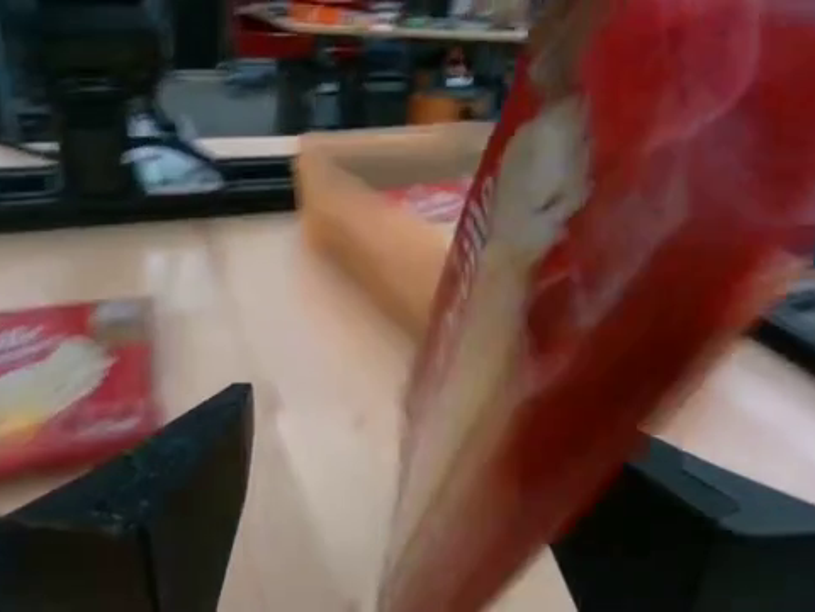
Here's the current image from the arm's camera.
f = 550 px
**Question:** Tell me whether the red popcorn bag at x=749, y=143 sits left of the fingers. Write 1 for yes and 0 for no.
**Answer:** 0

